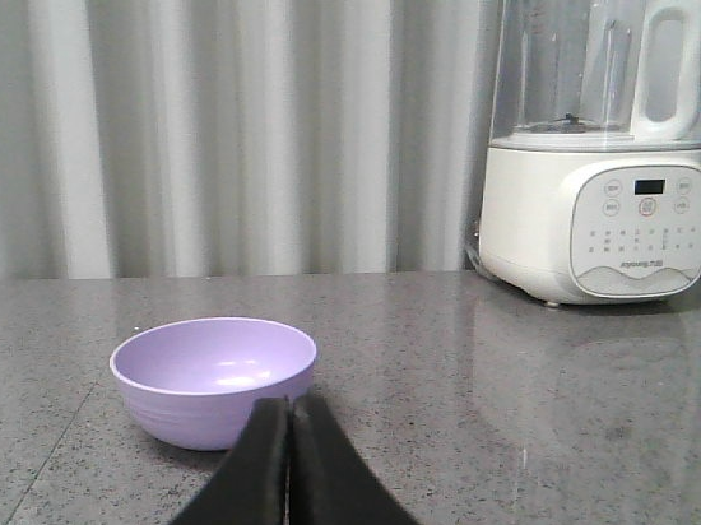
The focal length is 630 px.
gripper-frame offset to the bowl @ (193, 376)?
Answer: Left: 0.069 m, down: 0.156 m and forward: 0.302 m.
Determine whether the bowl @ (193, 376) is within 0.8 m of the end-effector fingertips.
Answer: Yes.
